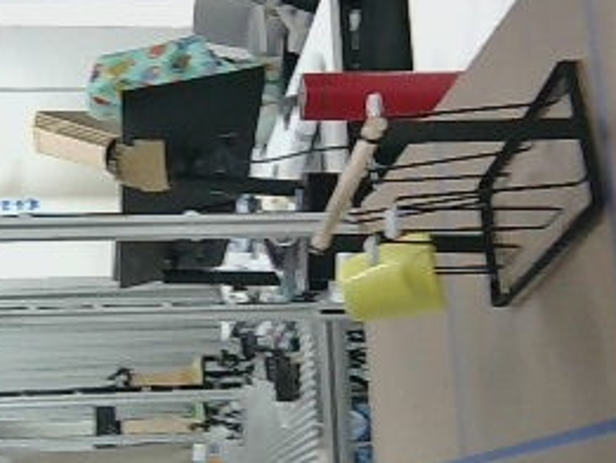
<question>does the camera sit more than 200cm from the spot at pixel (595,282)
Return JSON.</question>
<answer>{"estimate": false}</answer>
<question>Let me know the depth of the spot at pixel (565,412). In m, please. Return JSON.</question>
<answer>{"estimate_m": 0.869}</answer>
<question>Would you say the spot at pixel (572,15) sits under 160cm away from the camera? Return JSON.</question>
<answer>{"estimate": true}</answer>
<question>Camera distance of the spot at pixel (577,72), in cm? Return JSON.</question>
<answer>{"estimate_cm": 86.4}</answer>
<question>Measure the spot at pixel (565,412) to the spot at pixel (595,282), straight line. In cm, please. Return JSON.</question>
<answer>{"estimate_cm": 11.3}</answer>
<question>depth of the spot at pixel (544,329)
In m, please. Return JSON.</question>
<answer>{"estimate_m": 0.913}</answer>
